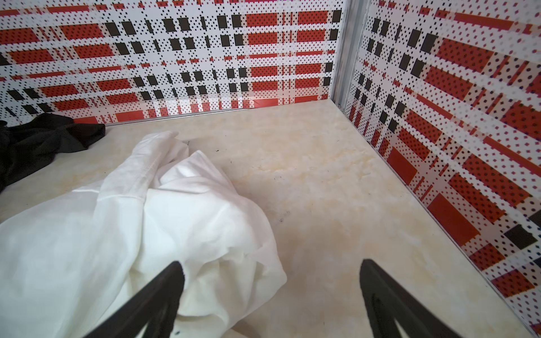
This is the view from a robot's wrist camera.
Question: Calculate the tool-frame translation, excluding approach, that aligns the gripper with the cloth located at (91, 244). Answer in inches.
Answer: The in-plane displacement from the gripper axis to the cloth located at (91, 244) amounts to 5.3 in left and 1.0 in down.

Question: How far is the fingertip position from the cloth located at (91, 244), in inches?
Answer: The cloth located at (91, 244) lies roughly 5.6 in from the fingertips.

